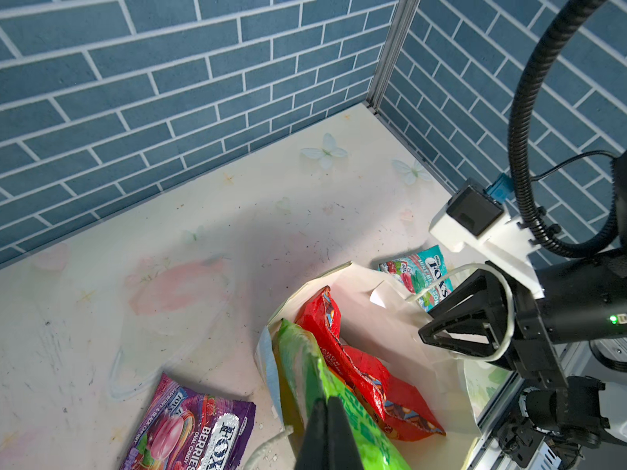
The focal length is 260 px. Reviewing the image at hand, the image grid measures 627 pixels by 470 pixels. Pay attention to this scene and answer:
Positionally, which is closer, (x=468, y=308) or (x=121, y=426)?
(x=468, y=308)

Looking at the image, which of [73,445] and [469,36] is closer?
[73,445]

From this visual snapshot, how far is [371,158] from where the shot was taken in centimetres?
71.5

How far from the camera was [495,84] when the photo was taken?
1.896 ft

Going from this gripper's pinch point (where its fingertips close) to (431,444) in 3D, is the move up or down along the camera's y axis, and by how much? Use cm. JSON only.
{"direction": "down", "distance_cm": 14.3}

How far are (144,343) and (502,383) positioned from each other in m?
0.679

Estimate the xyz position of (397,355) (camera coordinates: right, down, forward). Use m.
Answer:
(0.105, 0.139, 0.311)

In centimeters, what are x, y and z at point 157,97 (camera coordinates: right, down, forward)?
(-25.1, -20.6, 46.0)

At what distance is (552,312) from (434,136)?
671mm

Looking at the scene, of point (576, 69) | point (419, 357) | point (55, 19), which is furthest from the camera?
point (576, 69)

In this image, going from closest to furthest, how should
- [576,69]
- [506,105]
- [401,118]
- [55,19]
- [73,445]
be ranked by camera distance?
[55,19] → [73,445] → [576,69] → [506,105] → [401,118]

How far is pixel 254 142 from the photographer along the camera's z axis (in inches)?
26.67

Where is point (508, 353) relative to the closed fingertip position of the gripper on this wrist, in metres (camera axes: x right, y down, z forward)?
(0.155, 0.031, 0.110)

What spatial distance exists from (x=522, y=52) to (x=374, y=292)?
561mm

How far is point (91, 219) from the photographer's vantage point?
54.6cm

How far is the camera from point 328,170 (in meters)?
0.674

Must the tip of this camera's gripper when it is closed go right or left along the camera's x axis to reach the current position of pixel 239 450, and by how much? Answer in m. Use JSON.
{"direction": "left", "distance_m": 0.113}

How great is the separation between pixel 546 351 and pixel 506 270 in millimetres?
57

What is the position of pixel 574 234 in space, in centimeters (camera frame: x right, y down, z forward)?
(58.4, -0.1, 56.4)

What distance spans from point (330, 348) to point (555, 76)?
0.617 metres

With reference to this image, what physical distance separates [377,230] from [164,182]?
18.86 inches

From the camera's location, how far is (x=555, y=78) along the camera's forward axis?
49.4 centimetres

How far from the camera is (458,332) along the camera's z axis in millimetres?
249

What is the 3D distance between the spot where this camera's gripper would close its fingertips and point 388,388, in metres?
0.248

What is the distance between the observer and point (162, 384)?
401 mm

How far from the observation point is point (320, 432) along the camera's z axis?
0.072m

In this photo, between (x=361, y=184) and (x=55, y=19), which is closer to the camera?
(x=55, y=19)
